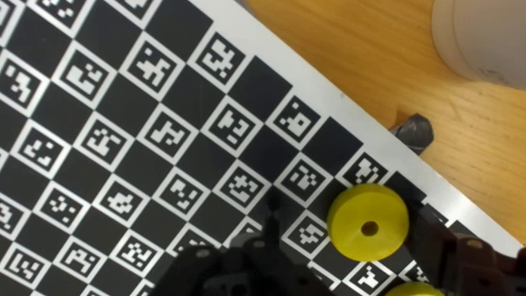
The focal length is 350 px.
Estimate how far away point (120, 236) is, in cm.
17.0
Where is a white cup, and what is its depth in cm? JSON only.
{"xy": [509, 42], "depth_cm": 10.8}
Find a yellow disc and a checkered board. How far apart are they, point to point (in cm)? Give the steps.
Yellow disc: at (367, 214), depth ~ 15.6 cm
Checkered board: at (154, 113), depth ~ 15.1 cm
Offset in the image plane ~ 10.2 cm
Depth offset = 15.6 - 15.1 = 0.5 cm
Distance = sqrt(offset in the image plane**2 + depth offset**2) = sqrt(10.2**2 + 0.5**2) = 10.2 cm
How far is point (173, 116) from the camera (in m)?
0.151
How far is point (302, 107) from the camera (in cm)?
14.9
